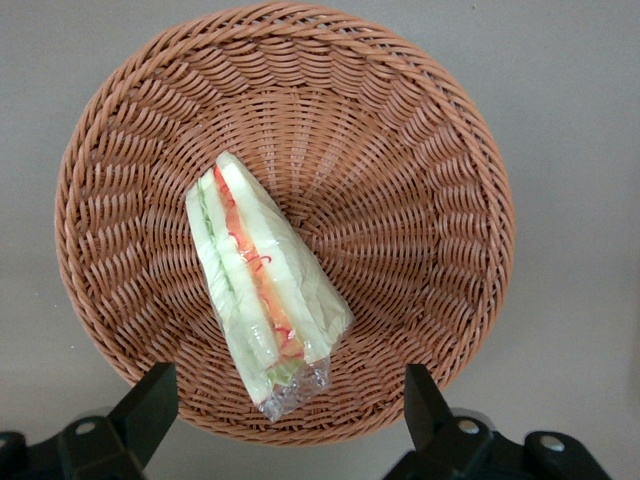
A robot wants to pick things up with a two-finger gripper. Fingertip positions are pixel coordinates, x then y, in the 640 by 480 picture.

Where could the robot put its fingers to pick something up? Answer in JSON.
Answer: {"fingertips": [[215, 358], [326, 265]]}

